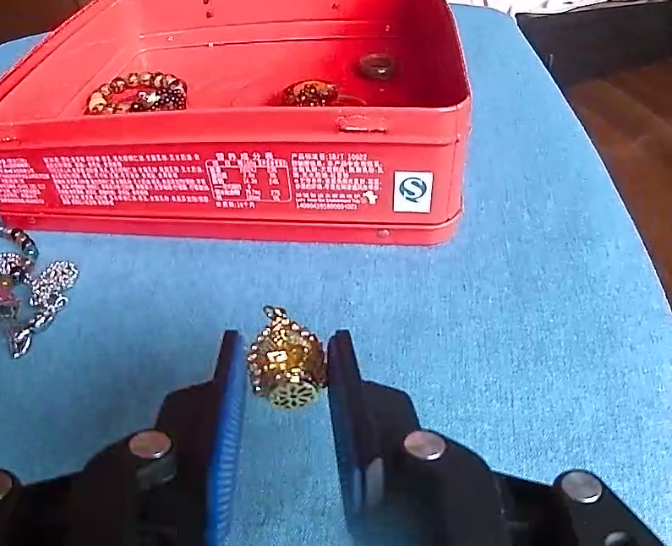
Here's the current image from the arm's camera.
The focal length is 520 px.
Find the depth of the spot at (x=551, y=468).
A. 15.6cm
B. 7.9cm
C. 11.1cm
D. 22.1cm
A. 15.6cm
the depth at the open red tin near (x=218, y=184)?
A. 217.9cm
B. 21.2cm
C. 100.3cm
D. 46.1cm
B. 21.2cm
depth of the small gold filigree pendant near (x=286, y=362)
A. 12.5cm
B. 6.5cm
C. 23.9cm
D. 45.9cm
A. 12.5cm
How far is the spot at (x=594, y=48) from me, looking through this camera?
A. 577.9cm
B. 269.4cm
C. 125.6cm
C. 125.6cm
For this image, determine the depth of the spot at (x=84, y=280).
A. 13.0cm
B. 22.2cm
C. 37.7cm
B. 22.2cm
